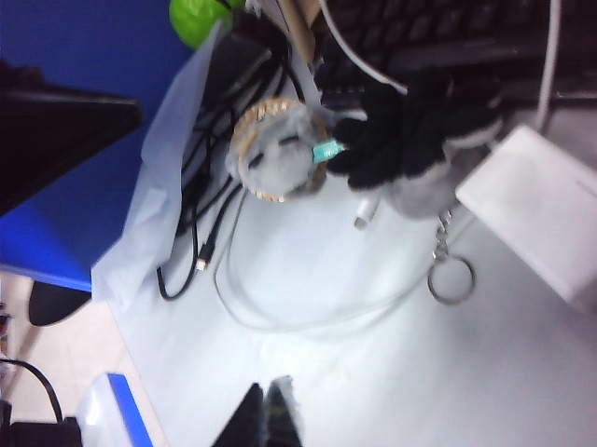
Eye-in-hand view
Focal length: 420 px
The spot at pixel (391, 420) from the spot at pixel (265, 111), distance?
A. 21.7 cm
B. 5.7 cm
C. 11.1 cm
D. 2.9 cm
A
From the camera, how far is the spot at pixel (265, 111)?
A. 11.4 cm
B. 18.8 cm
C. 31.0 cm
C
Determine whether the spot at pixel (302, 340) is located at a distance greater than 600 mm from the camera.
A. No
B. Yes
A
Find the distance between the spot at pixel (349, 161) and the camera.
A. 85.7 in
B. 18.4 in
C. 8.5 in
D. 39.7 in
C
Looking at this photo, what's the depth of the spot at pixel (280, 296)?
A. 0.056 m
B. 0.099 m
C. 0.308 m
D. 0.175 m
C
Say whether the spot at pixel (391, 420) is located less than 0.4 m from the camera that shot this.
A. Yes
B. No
A
